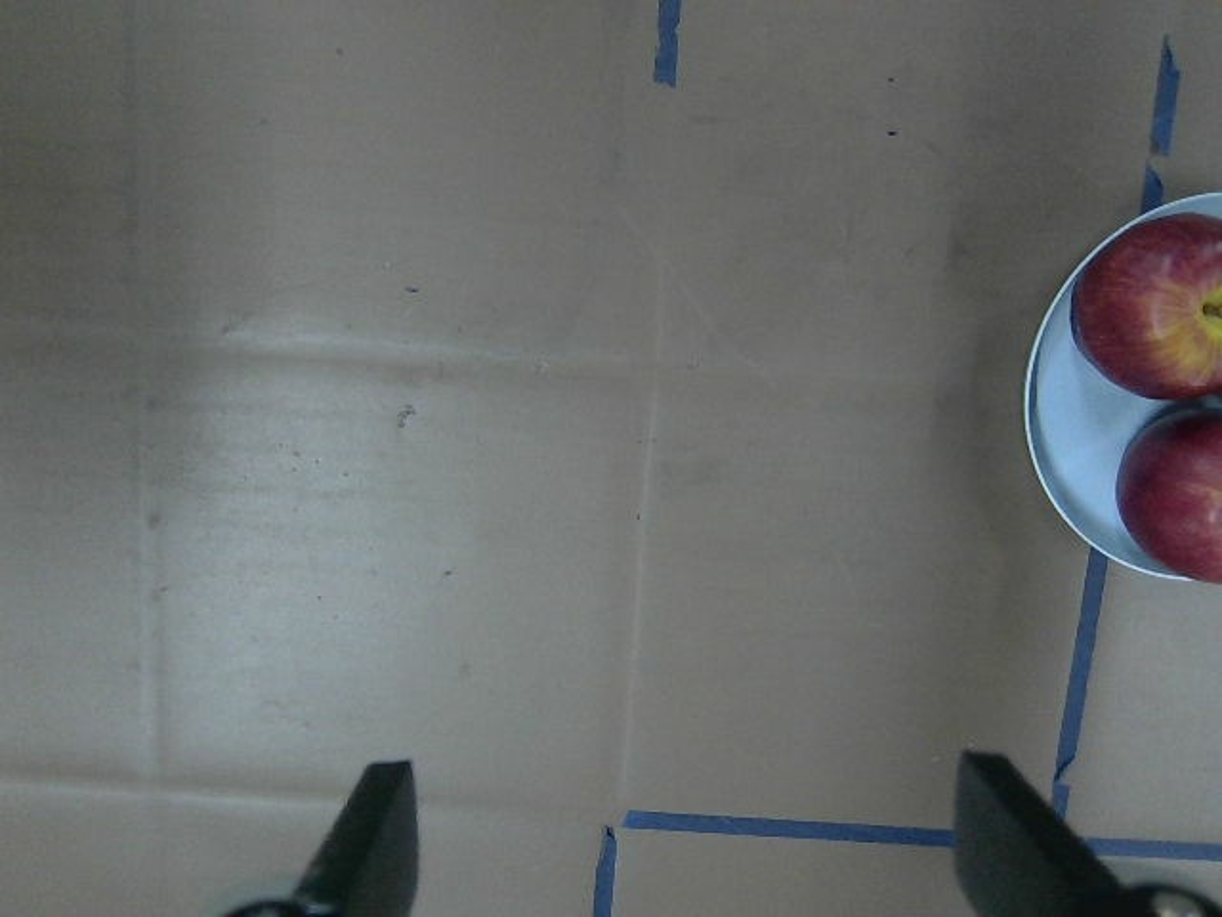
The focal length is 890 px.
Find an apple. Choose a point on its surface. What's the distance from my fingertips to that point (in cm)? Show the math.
Where the fingertips would meet: pixel (681, 780), depth ~ 16.0 cm
Apple: pixel (1148, 295), depth ~ 35.7 cm
Forward = object depth - fingertip depth = 35.7 - 16.0 = 19.7 cm
Right of the fingertips ~ 20.4 cm
Down from the fingertips ~ -12.5 cm
Total distance = sqrt(forward**2 + right**2 + down**2) = sqrt(19.7**2 + 20.4**2 + (-12.5)**2) = 31.0 cm
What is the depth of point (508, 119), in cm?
40.8
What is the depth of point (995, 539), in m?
0.44
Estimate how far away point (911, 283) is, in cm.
42.0
